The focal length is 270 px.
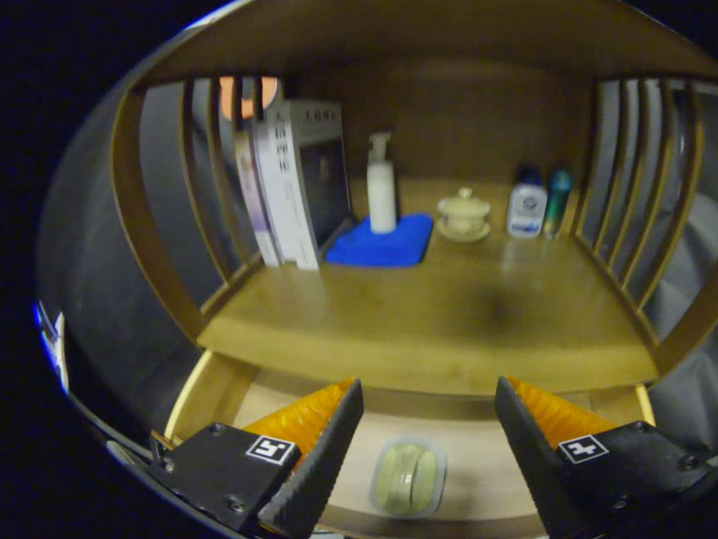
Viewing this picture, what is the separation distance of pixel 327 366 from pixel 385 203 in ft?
0.966

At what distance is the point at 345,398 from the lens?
4.67 inches

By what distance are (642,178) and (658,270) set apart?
0.133 meters

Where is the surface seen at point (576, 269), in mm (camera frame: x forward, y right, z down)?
(279, 297, -3)

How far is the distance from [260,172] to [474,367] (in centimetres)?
35.4

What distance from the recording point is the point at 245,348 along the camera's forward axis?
265 millimetres

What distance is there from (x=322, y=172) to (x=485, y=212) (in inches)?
9.79

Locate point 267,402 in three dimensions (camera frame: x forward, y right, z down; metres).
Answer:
(0.312, -0.144, 0.203)

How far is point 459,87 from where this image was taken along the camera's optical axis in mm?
291

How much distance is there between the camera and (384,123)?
0.369 meters

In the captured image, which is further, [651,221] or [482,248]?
[482,248]

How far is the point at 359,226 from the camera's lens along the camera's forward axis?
458mm

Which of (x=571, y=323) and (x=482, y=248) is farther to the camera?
(x=482, y=248)

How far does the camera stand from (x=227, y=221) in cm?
34.5

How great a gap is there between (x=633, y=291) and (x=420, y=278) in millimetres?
278

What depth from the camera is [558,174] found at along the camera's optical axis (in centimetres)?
30.2

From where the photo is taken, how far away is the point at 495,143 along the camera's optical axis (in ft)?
1.087

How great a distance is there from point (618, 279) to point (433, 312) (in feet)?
0.840

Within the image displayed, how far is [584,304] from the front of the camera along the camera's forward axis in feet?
0.723

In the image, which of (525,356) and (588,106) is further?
(588,106)

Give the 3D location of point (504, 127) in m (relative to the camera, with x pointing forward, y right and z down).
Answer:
(0.309, 0.203, -0.259)
